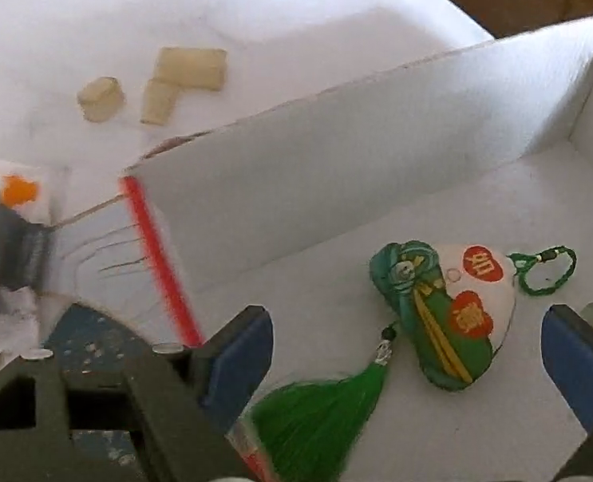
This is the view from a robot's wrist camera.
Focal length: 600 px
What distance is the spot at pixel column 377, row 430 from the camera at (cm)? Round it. 28 centimetres
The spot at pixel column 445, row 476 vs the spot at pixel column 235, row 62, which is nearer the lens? the spot at pixel column 445, row 476
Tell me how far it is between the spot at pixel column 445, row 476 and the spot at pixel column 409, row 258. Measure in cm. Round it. 11 centimetres
